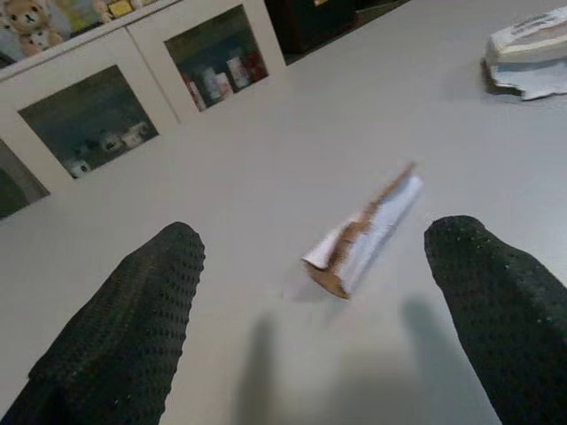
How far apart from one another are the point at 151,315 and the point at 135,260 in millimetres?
14

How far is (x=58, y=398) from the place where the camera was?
54 mm

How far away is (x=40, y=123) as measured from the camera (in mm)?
841

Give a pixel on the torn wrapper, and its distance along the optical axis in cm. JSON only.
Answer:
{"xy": [531, 54], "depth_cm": 29.1}

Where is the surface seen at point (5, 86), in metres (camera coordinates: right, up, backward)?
(-0.621, 0.279, -0.785)

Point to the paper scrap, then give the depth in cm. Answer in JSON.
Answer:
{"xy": [365, 237], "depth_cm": 19.3}

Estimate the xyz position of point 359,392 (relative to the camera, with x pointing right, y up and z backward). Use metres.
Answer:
(0.030, -0.074, -0.146)

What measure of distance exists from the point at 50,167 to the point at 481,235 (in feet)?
3.28

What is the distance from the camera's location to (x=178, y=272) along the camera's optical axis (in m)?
0.08

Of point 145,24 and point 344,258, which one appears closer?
point 344,258

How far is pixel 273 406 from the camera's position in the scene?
155 mm

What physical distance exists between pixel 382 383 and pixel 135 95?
94.6cm

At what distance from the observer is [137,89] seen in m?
0.90

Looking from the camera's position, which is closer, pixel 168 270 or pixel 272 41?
pixel 168 270

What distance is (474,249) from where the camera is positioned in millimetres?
80

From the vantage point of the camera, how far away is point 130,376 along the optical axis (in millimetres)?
61

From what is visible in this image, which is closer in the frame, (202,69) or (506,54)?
(506,54)

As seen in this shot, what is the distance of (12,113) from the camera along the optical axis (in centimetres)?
80.3

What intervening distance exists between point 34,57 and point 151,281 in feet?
3.19
